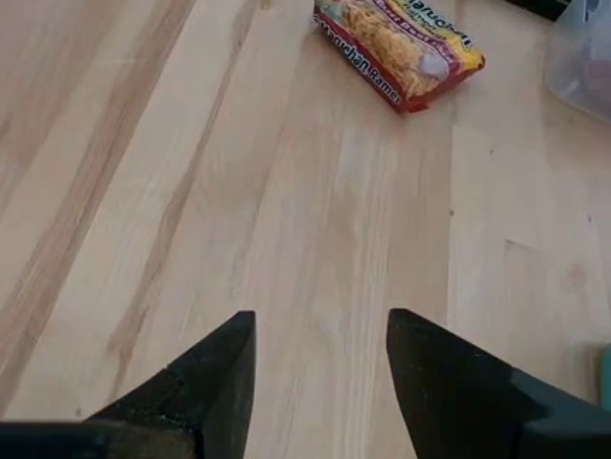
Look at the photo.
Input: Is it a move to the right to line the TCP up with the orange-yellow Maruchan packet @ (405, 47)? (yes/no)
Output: Yes.
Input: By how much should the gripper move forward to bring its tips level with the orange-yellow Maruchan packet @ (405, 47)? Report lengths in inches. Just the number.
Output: 11
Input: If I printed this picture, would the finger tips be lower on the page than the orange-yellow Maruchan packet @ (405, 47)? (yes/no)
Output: Yes.
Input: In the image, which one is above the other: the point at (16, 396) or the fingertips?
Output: The fingertips.
